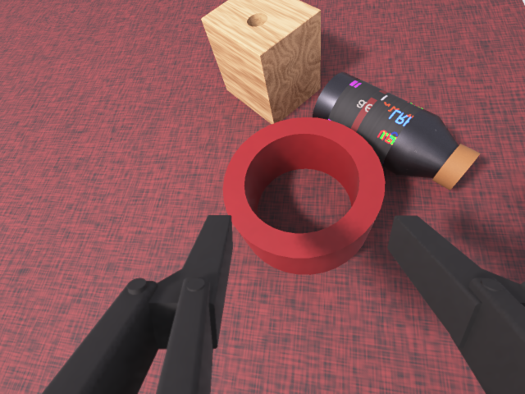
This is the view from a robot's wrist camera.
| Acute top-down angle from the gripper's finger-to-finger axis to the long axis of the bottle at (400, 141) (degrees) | 45 degrees |
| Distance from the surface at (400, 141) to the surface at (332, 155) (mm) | 47 mm |
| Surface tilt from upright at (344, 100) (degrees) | 63 degrees |
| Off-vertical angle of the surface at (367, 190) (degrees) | 90 degrees |
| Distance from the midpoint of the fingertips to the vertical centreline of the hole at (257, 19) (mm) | 189 mm |
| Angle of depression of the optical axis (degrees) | 62 degrees |
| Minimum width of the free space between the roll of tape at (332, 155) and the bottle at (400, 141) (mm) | 6 mm |
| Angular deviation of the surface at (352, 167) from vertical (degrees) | 1 degree |
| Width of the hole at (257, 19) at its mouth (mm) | 17 mm |
